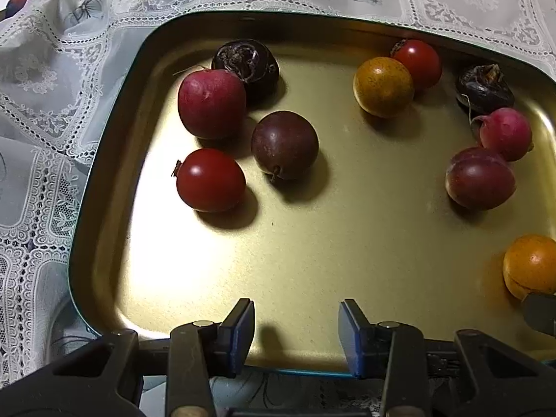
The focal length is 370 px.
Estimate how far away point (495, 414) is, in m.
0.05
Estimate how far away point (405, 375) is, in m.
0.07
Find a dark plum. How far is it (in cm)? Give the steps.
Position in the image: (285, 144)
Edge pixels: (258, 121), (309, 169)
Span in the image = sqrt((309 - 258)^2 + (169 - 121)^2) = 70 px
True span ≈ 3.8 cm
Depth = focal length * true span / span in the image = 370 * 3.8 / 70 = 20.1 cm
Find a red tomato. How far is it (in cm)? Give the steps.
Position in the image: (210, 179)
Edge pixels: (176, 181), (245, 181)
Span in the image = 245 - 176 = 69 px
True span ≈ 3.7 cm
Depth = focal length * true span / span in the image = 370 * 3.7 / 69 = 19.8 cm
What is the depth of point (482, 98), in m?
0.22
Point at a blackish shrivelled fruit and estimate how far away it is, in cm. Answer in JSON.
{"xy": [246, 63], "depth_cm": 21.3}
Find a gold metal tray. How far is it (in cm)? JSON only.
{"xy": [321, 245], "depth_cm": 20.4}
